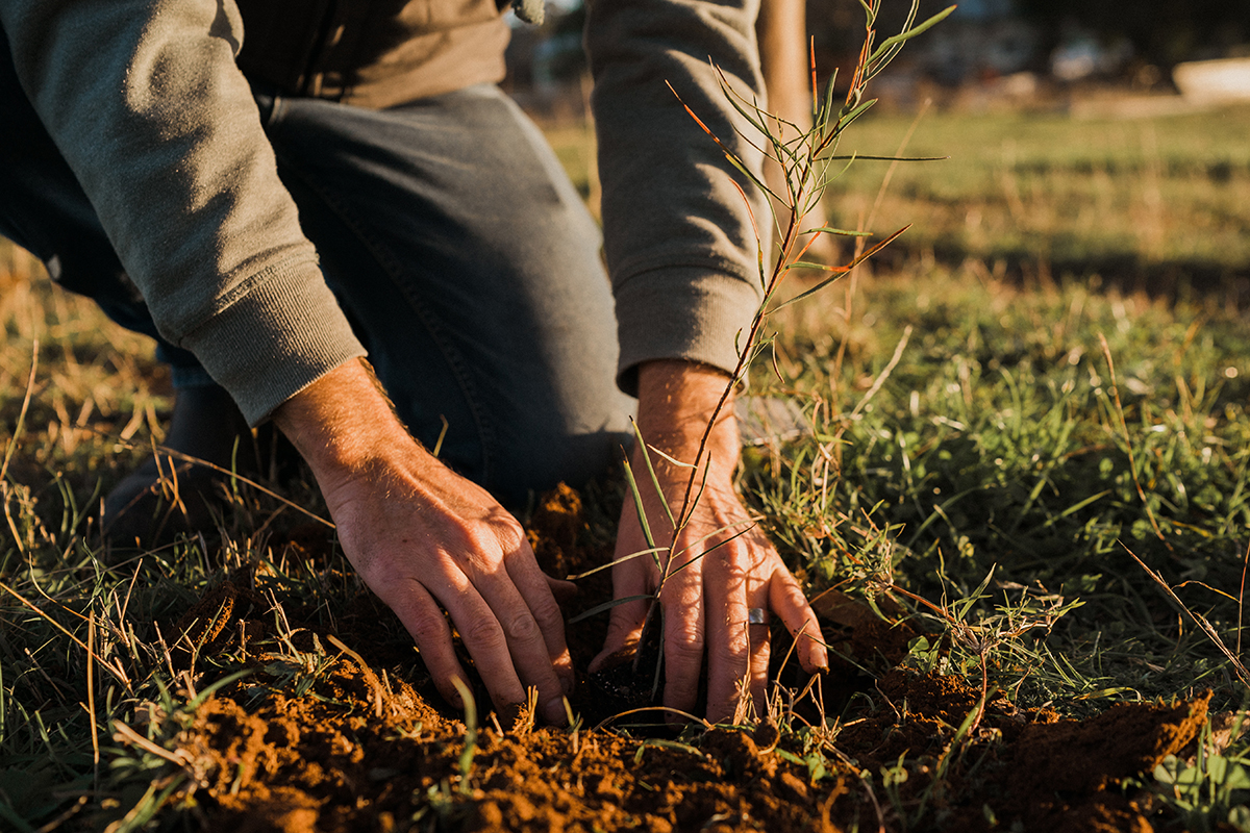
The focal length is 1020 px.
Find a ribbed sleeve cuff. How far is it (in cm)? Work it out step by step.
Location: (275, 338)
Endpoints: (214, 379), (336, 300)
Span in pixels = √((336 − 214)² + (379 − 300)²) = 145 px
True span ≈ 8.5 cm
Distance = focal length × true span ÷ span in pixels = 1020 × 8.5 ÷ 145 = 59.8 cm
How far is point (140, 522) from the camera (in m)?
0.740
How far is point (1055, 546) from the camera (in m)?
0.709
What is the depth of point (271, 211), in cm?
61.2
